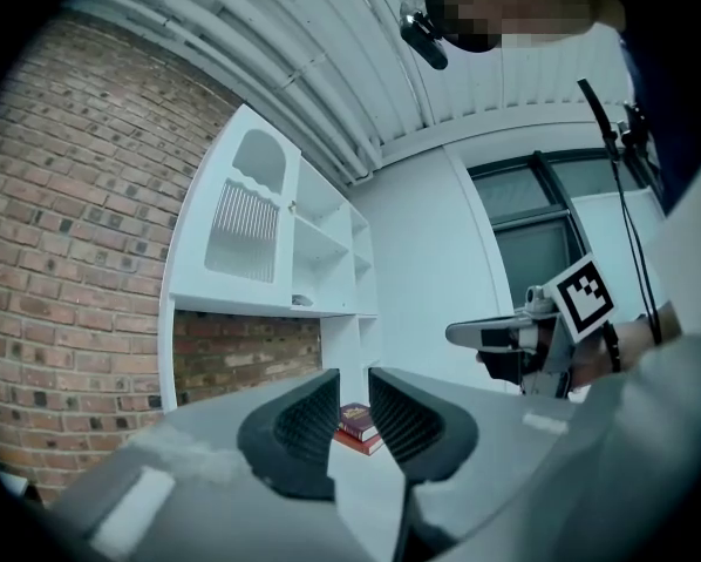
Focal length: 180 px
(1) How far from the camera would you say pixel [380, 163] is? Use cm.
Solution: Approx. 133 centimeters.
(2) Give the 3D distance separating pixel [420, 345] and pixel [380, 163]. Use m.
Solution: Approx. 1.47 meters.
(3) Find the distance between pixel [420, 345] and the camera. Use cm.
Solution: Approx. 111 centimeters.
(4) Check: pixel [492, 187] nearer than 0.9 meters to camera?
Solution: No.
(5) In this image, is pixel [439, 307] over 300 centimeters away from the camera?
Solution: No.
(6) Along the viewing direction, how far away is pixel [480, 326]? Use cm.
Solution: Approx. 17 centimeters.
